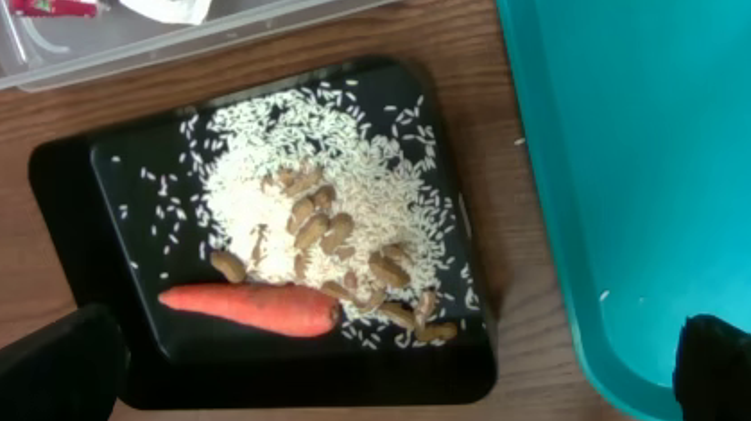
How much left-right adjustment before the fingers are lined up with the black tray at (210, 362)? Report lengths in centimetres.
left 13.3 cm
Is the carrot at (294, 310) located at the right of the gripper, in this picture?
nope
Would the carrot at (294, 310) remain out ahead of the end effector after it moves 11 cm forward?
yep
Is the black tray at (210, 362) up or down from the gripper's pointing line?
down
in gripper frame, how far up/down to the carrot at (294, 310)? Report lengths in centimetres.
down 17.6 cm
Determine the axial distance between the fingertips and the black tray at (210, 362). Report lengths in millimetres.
220 mm
